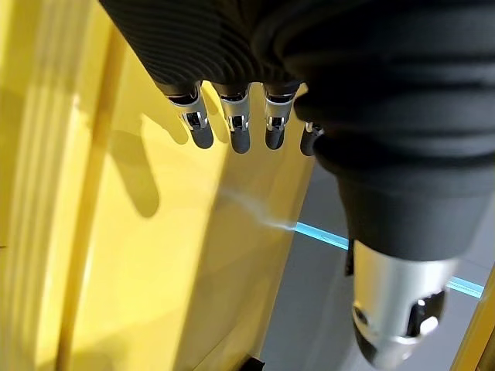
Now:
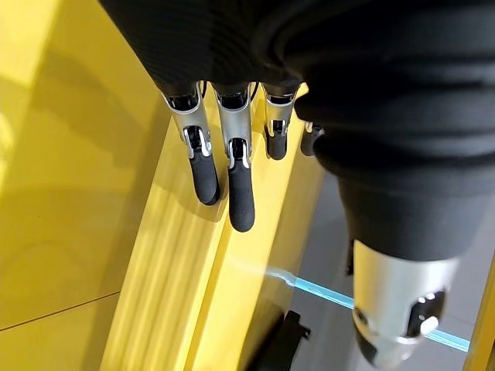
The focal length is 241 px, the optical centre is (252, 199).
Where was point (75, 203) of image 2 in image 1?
hidden
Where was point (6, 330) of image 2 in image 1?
out of view
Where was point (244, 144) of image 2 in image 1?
moved
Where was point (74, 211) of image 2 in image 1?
hidden
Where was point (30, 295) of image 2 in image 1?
hidden
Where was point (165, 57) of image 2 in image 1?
on the gripper
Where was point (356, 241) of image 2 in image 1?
on the gripper
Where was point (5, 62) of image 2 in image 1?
out of view
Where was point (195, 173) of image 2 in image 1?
moved
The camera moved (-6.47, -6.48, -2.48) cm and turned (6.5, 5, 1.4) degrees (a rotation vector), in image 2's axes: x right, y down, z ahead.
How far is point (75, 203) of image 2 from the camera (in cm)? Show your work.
Same point in image 1: hidden, so can't triangulate
Depth ~ 38.4 cm
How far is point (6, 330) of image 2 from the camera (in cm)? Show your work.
Same point in image 1: out of view, so can't triangulate
Depth ~ 34.4 cm
